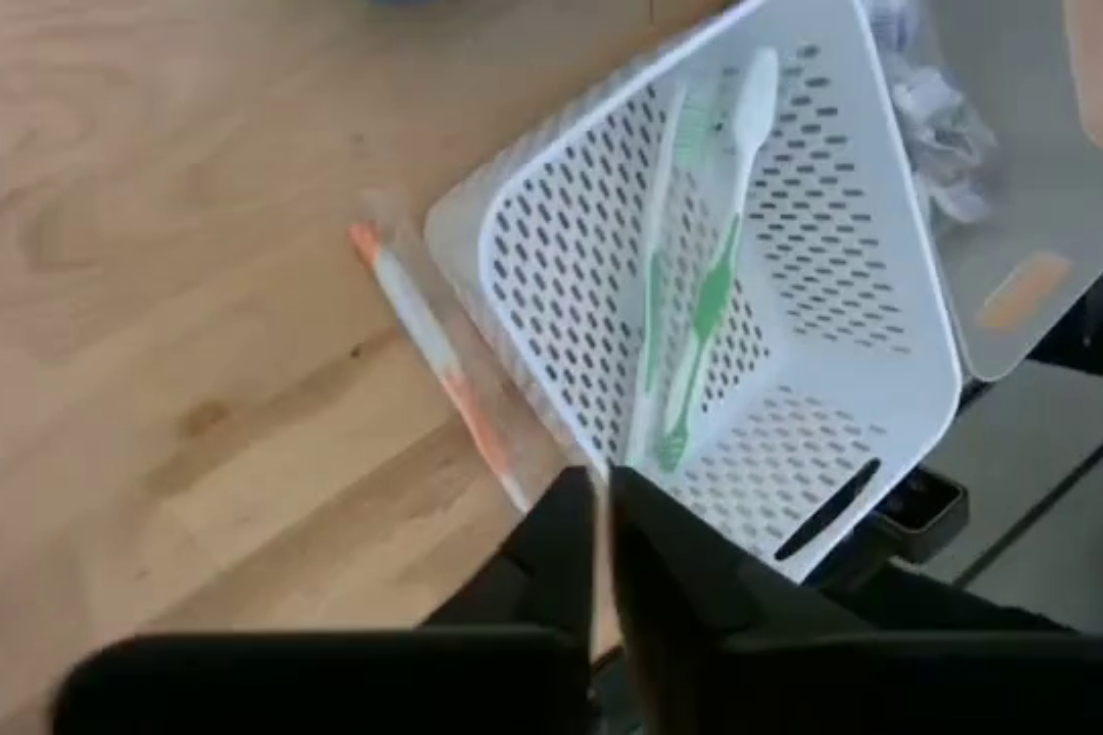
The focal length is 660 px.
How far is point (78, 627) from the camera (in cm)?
22.5
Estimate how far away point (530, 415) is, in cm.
28.9
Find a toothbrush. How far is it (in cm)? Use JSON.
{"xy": [756, 103], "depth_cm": 22.0}
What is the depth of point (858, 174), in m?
0.231
